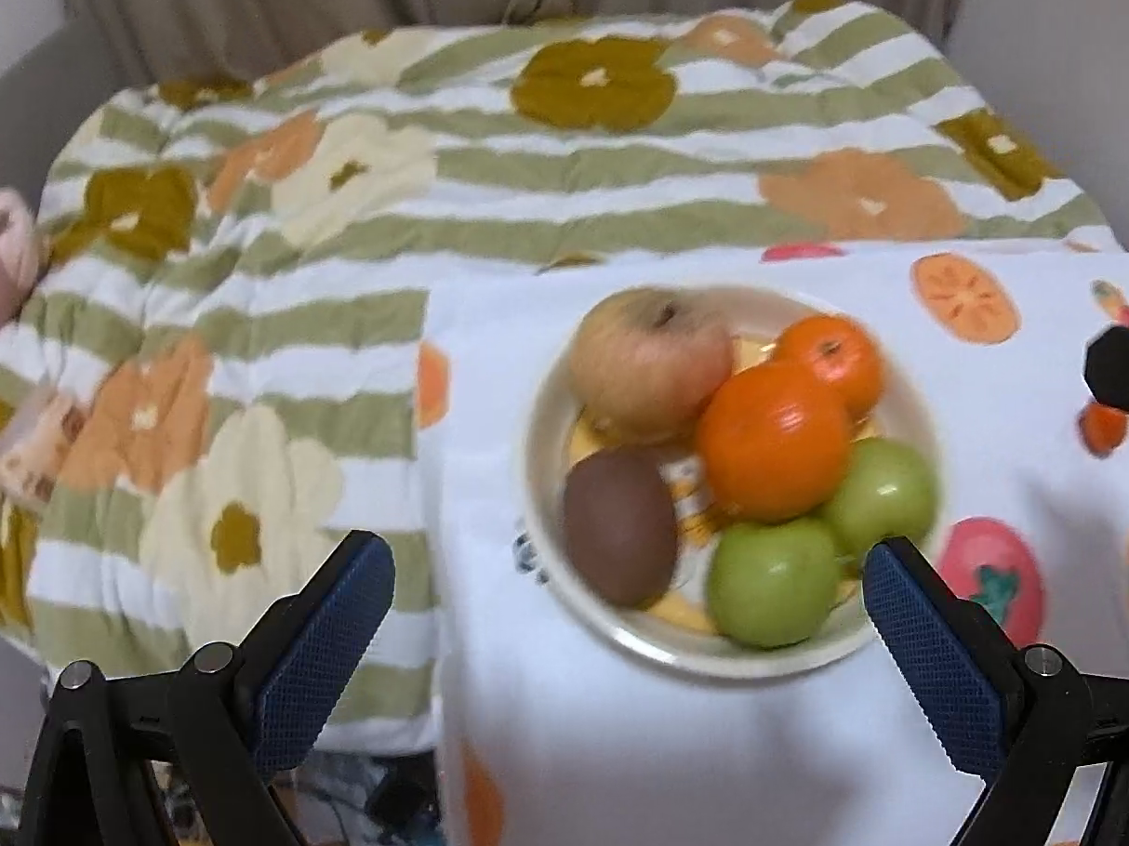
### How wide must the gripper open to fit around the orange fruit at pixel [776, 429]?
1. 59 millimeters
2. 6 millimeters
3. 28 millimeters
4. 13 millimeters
1

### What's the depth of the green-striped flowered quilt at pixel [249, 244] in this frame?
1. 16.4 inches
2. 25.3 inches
2

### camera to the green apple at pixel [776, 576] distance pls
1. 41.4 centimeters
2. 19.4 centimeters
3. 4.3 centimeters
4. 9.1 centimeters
2

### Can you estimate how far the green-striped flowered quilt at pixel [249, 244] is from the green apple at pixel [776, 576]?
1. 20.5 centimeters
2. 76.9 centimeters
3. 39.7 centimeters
2

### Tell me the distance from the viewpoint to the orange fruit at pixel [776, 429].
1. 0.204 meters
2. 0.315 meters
1

